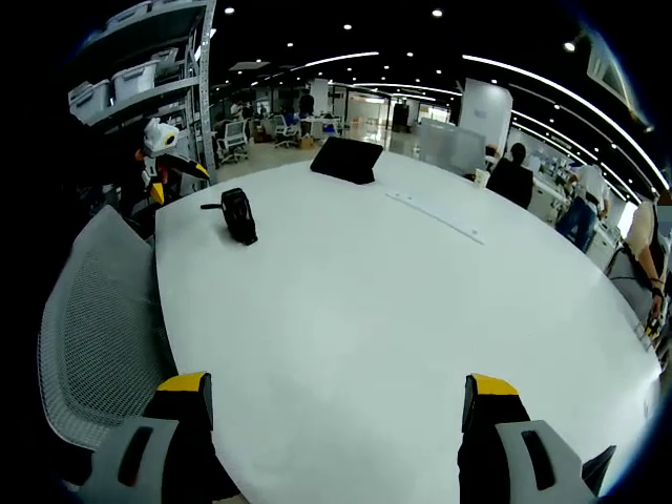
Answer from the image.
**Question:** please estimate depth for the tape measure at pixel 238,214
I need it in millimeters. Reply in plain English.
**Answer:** Looks like 361 mm.

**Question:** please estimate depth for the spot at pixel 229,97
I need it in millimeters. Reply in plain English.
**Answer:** Looks like 3684 mm.

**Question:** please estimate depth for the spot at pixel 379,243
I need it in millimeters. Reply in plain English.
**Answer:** Looks like 385 mm.

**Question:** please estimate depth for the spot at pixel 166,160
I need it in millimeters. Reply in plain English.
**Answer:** Looks like 342 mm.

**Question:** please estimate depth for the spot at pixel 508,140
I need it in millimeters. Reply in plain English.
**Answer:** Looks like 2480 mm.

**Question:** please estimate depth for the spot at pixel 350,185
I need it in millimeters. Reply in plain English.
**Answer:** Looks like 587 mm.

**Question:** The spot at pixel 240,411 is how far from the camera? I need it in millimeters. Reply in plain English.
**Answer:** Close to 171 mm.

